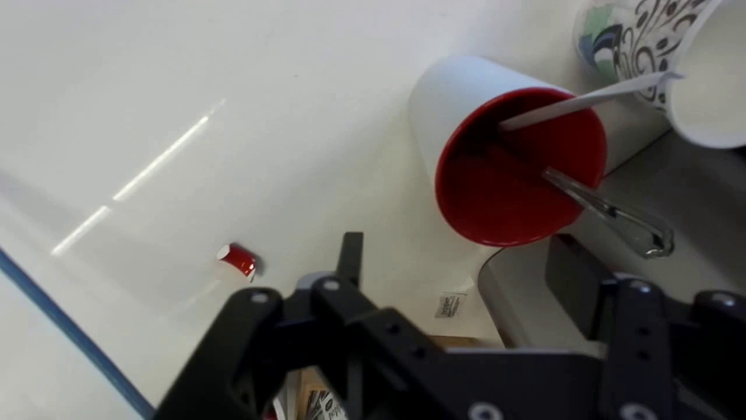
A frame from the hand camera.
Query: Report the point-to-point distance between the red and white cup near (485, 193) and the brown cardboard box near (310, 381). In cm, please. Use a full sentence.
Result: From the red and white cup near (485, 193) to the brown cardboard box near (310, 381) it is 23.0cm.
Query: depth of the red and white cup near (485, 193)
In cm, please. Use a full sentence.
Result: Seen from the camera, the red and white cup near (485, 193) lies at a depth of 26.7cm.
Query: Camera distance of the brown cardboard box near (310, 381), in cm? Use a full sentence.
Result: The distance between the camera and the brown cardboard box near (310, 381) comes out to 37.4cm.
